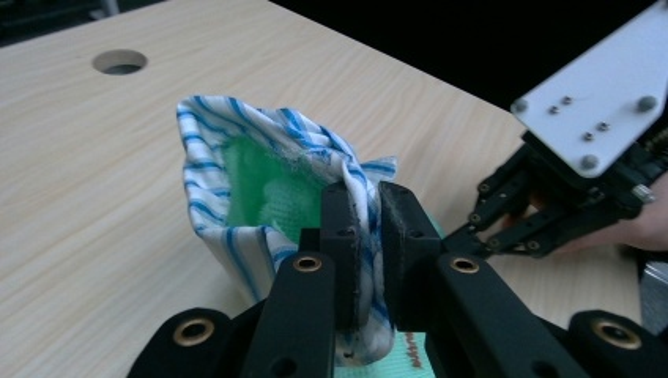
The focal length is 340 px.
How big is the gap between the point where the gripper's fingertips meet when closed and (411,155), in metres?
0.236

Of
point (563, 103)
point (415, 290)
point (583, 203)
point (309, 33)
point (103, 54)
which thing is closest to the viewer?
point (415, 290)

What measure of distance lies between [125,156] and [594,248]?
40.6cm

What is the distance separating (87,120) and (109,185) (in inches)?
3.08

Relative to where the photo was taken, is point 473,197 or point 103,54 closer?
point 473,197

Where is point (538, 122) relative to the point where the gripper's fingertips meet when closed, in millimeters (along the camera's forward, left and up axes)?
(61, -95, 42)

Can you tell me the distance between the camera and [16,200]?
0.229 metres

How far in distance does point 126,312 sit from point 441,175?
0.271m

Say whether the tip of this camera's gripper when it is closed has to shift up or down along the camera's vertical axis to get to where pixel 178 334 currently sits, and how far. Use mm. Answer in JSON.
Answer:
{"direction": "down", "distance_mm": 16}

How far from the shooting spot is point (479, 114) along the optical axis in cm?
40.7

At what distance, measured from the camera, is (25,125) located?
0.271m

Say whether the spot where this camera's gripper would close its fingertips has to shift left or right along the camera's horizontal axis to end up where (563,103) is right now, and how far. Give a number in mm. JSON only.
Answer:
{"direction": "right", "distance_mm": 108}

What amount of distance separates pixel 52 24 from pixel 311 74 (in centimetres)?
175.2

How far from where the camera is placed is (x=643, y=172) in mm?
178

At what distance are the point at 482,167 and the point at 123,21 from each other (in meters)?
0.434

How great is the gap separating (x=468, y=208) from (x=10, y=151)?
0.367m

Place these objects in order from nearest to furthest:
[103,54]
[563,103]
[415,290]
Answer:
[415,290] → [563,103] → [103,54]

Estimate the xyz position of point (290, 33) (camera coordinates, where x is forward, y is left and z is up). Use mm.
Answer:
(447, 57, 204)

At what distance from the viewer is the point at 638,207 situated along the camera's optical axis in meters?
0.183

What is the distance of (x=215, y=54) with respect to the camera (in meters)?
0.385

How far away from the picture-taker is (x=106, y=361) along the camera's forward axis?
180 millimetres

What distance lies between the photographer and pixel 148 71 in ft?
1.125

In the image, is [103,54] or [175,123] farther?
[103,54]

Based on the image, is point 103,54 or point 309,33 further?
point 309,33

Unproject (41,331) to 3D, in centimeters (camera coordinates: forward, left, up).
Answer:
(18.4, 15.8, -7.7)

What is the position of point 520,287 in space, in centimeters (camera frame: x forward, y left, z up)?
(26.0, -14.3, -7.5)

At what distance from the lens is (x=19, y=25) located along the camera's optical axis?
4.755 feet
